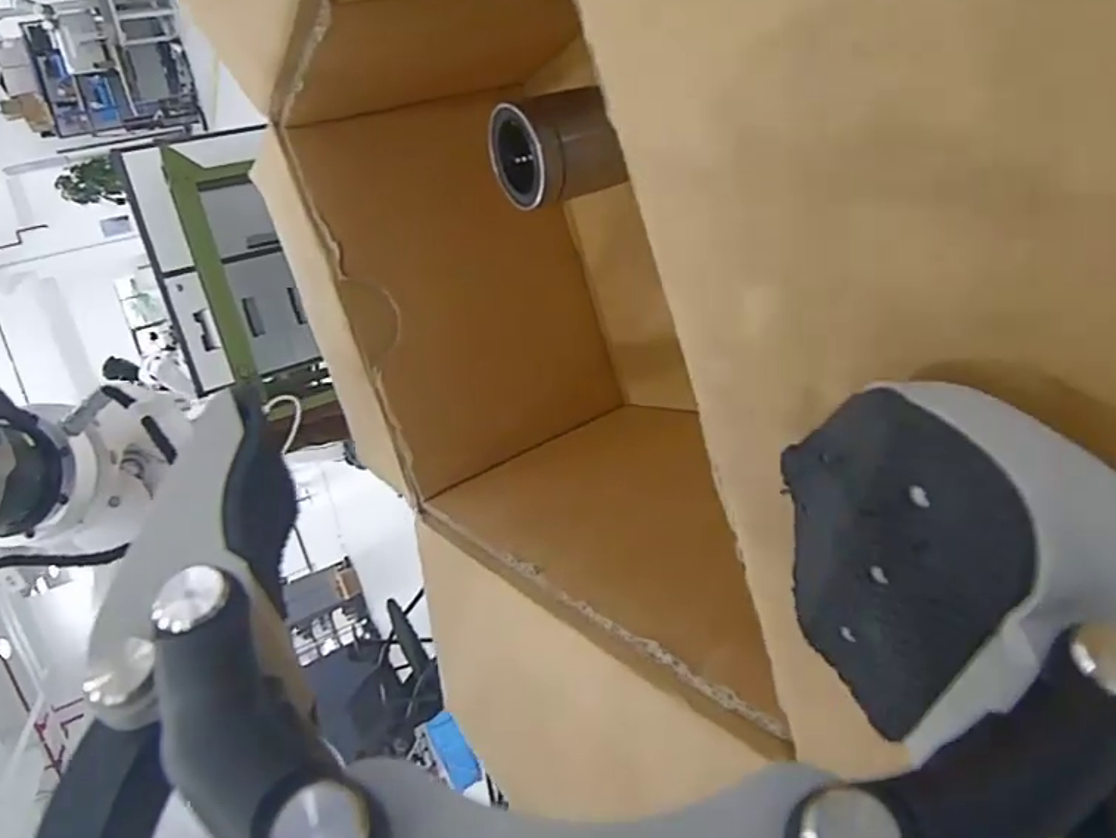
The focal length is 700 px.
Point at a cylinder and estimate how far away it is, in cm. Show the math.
Pixel: (546, 149)
Endpoints: (539, 96), (568, 200)
Span in pixels = sqrt((568 - 539)^2 + (200 - 96)^2) = 108 px
Physical span: about 4.8 cm
Depth = focal length * physical span / span in pixels = 700 * 4.8 / 108 = 31.1 cm
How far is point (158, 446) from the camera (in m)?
0.432
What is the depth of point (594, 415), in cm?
46.3
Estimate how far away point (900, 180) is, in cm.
9.5
